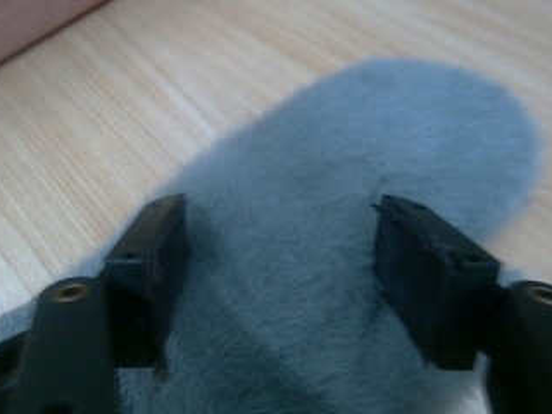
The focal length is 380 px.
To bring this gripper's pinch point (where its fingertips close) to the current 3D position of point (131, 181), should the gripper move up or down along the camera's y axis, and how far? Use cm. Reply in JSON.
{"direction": "up", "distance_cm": 1.8}

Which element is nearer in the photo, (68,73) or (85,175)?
(85,175)

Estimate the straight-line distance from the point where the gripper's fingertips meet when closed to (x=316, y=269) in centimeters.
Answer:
1.7

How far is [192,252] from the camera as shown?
0.360ft

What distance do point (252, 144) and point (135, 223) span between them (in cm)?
7.1

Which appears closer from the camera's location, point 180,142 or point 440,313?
point 440,313

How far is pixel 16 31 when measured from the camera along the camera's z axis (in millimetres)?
158

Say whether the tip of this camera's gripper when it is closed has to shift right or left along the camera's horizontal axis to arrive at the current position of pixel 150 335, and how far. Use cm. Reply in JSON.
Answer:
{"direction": "left", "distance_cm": 2.3}

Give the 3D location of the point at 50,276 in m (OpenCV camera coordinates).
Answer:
(-0.078, 0.024, 0.123)

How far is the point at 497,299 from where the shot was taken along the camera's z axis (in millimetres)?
70

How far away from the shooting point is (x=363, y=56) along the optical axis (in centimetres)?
18.0

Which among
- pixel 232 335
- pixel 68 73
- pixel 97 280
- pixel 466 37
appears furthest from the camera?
pixel 466 37

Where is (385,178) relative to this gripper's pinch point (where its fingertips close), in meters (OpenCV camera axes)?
(0.038, -0.018, 0.020)

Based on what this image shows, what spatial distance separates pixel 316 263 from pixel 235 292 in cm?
2.4

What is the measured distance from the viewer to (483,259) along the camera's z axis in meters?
0.07

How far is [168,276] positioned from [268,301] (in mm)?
30

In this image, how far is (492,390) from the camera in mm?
67

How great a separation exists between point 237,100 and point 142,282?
4.47 inches

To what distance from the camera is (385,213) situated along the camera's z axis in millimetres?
99

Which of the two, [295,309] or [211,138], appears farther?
[211,138]

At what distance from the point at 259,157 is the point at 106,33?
109 millimetres

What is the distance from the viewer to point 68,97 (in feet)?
0.52

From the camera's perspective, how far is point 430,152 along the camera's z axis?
0.14 meters

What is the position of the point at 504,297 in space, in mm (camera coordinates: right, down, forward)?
(40, 16, 69)

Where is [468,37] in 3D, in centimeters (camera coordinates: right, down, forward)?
(9.3, -8.2, 18.9)

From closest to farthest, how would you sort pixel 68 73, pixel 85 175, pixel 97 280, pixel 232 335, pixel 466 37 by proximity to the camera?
pixel 97 280, pixel 232 335, pixel 85 175, pixel 68 73, pixel 466 37

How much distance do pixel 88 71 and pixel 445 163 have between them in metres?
0.16
